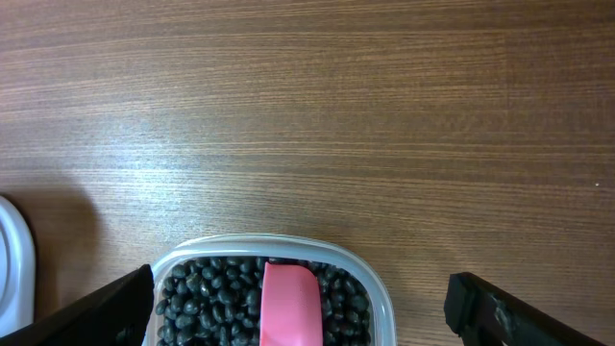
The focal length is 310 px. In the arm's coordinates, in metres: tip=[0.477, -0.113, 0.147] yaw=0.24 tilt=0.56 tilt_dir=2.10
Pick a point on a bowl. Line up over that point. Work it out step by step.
Bowl: at (272, 245)
Where the gripper would land: (331, 248)
Gap right in the picture ~ -0.036 m
Gap up in the picture ~ 0.001 m
Picture right, in the arm's axes = (cos(yaw), sin(yaw)) = (cos(0.24), sin(0.24)) = (0.971, 0.238)
Picture up, in the arm's axes = (-sin(yaw), cos(yaw)) = (-0.238, 0.971)
Move = gap right * picture right + gap up * picture up = -0.036 * (0.971, 0.238) + 0.001 * (-0.238, 0.971) = (-0.035, -0.008) m
Target = tip + move = (0.477, -0.113) + (-0.035, -0.008) = (0.442, -0.121) m
Length of the move = sqrt((-0.035)**2 + (-0.008)**2) = 0.036 m
Lined up before moving (within 0.02 m)? 0.036 >= 0.02, so no
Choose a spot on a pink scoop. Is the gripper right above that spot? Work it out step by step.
Pink scoop: at (291, 318)
Where the gripper would land: (331, 248)
Gap right in the picture ~ -0.022 m
Gap up in the picture ~ -0.040 m
Picture right, in the arm's axes = (cos(yaw), sin(yaw)) = (cos(0.24), sin(0.24)) = (0.971, 0.238)
Picture up, in the arm's axes = (-sin(yaw), cos(yaw)) = (-0.238, 0.971)
Move = gap right * picture right + gap up * picture up = -0.022 * (0.971, 0.238) + (-0.040) * (-0.238, 0.971) = (-0.012, -0.044) m
Target = tip + move = (0.477, -0.113) + (-0.012, -0.044) = (0.465, -0.157) m
Length of the move = sqrt((-0.012)**2 + (-0.044)**2) = 0.046 m
Lined up (within 0.02 m)? 0.046 >= 0.02, so no
